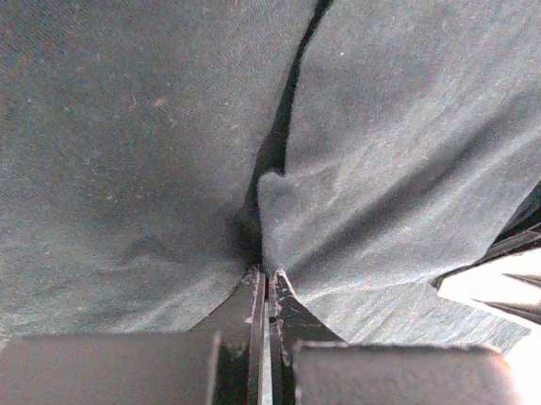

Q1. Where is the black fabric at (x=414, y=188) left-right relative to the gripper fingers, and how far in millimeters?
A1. right: 67

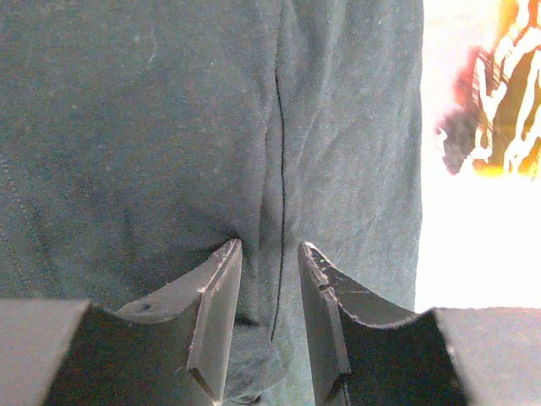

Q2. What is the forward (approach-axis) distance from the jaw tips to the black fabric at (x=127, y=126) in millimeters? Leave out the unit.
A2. 16

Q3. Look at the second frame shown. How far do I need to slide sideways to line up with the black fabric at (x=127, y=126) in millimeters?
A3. left: 50

